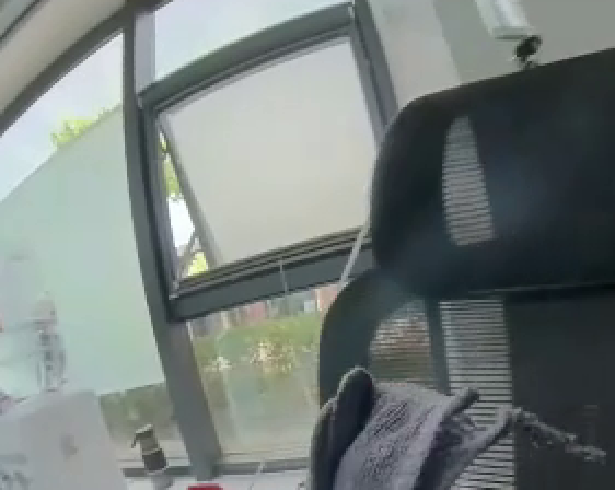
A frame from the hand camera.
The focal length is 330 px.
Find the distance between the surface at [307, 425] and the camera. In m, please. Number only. 1.081
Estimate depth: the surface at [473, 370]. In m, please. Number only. 0.198
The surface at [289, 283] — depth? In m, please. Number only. 1.086
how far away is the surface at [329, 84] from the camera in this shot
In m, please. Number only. 1.242
